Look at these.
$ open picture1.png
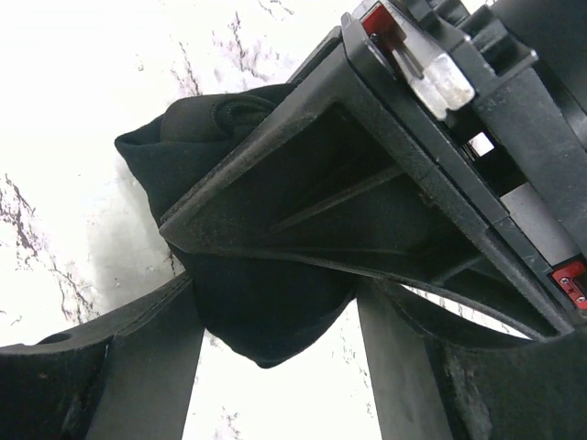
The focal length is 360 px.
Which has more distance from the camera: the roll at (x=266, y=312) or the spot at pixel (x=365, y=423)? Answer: spot at pixel (x=365, y=423)
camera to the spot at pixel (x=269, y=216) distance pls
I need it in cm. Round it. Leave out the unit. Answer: 10
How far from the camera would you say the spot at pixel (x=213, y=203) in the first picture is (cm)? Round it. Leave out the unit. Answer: 10
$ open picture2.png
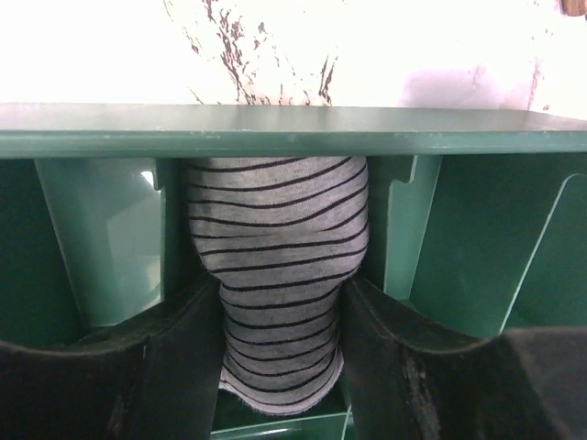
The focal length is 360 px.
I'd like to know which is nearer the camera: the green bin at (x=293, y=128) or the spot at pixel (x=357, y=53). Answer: green bin at (x=293, y=128)
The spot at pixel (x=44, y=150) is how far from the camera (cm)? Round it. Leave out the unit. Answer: 7
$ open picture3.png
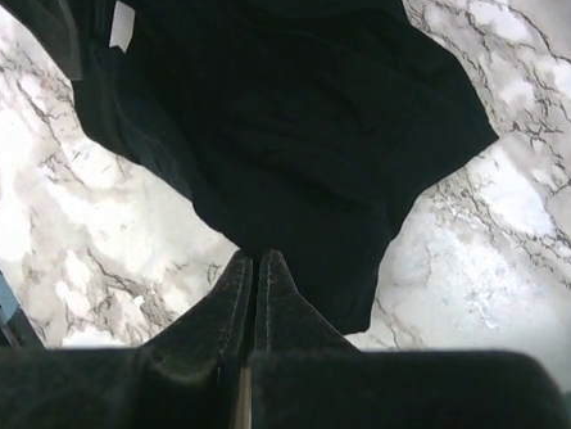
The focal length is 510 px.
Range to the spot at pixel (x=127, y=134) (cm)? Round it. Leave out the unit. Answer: 26
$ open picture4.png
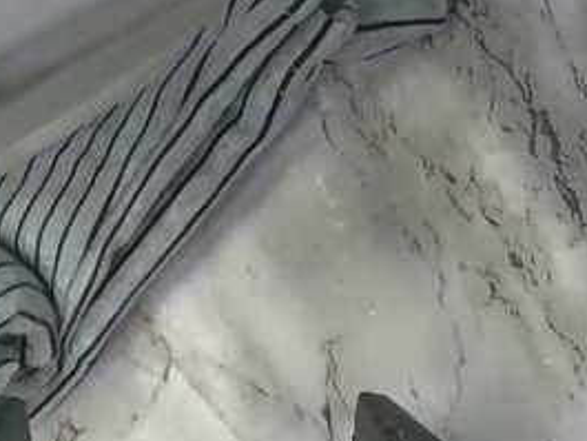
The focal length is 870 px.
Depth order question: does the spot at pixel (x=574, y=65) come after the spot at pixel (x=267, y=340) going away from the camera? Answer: no
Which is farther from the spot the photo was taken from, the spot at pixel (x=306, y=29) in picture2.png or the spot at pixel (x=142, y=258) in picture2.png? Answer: spot at pixel (x=142, y=258) in picture2.png
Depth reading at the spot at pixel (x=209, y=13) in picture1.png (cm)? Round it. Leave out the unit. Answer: 14
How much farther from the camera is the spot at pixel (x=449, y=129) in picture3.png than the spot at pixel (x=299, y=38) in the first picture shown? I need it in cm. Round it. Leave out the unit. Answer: 10
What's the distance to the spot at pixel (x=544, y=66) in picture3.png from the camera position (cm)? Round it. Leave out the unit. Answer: 26
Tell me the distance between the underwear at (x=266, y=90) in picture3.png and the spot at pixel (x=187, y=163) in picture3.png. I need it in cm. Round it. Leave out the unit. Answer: 6
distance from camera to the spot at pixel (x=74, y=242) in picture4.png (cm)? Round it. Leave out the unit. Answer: 17
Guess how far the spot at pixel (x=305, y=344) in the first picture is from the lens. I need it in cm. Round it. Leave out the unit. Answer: 13
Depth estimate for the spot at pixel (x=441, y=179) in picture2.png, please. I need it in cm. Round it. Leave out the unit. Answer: 18
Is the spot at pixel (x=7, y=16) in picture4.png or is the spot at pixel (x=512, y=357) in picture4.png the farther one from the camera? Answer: spot at pixel (x=512, y=357) in picture4.png
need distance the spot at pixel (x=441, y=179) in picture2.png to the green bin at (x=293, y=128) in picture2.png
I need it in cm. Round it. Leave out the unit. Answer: 12
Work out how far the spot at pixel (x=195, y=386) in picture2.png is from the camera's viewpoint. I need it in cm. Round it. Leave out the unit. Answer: 10
